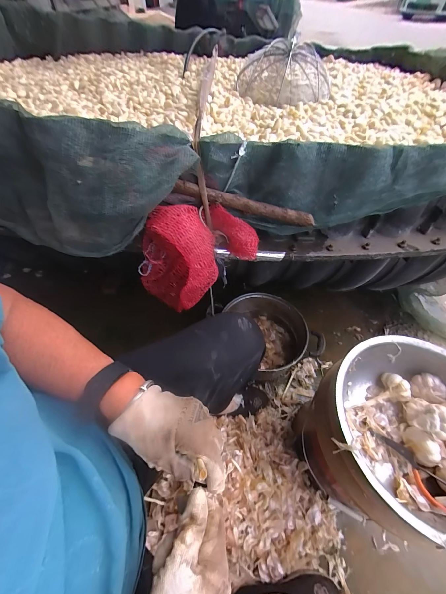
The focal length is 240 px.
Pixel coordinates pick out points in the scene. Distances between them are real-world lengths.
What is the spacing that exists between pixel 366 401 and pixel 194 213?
1.691ft

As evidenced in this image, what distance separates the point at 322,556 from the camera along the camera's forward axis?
1.864 feet

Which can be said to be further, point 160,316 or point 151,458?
point 160,316

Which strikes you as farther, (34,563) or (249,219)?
(249,219)

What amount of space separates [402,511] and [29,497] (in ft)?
1.448

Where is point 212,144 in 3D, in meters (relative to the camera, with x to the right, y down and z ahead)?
(-0.017, -0.263, 0.415)

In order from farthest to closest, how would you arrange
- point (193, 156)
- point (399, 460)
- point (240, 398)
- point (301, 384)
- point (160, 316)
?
1. point (160, 316)
2. point (301, 384)
3. point (240, 398)
4. point (399, 460)
5. point (193, 156)

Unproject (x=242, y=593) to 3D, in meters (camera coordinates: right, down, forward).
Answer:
(0.043, 0.635, 0.515)

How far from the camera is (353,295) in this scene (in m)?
1.154

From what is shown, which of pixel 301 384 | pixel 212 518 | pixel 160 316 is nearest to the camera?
pixel 212 518

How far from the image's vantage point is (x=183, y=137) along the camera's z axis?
0.430 meters

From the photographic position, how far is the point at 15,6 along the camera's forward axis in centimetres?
94.0

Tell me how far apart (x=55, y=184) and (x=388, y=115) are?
2.775 feet

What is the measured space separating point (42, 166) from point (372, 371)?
2.450 feet

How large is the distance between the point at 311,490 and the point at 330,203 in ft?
2.191

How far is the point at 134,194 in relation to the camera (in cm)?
38.7

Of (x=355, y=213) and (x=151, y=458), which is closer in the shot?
(x=151, y=458)

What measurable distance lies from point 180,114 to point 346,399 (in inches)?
31.42

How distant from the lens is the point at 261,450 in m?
0.600

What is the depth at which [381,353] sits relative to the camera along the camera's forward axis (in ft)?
1.681

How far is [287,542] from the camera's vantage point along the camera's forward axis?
544 mm

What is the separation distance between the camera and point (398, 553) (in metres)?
0.577

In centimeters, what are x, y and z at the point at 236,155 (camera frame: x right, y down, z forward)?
(2.3, -24.6, 41.7)
